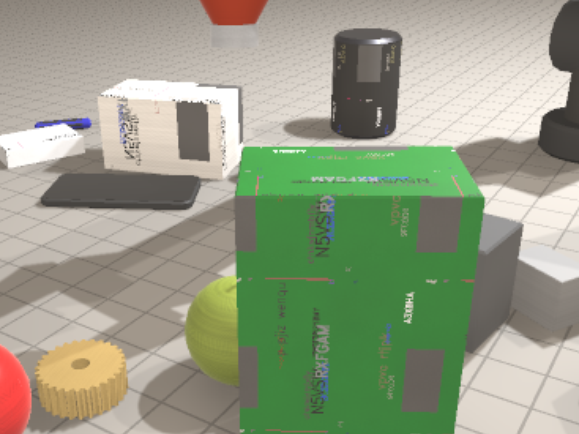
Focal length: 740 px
more distant of the phone @ column 123, row 191 / the can @ column 365, row 82: the can
depth at point column 415, row 392: 32.8 cm
distance camera to the box @ column 352, row 316: 31.2 cm
dist the phone @ column 123, row 191 to the box @ column 352, row 316: 41.4 cm
sensor-to-point column 463, row 231 distance: 29.6 cm
point column 387, row 428 depth (from camera): 33.6 cm
camera depth of point column 576, row 276: 47.9 cm
